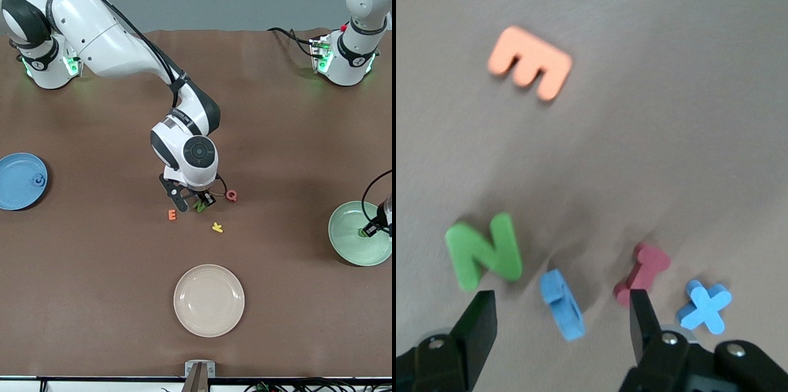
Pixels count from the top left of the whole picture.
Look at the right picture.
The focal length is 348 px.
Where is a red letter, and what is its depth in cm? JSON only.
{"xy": [644, 271], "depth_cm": 16.7}
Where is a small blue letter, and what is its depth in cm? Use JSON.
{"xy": [563, 303], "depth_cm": 16.4}
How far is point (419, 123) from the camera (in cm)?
15.3
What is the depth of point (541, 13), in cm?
15.1
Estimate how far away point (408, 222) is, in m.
0.159
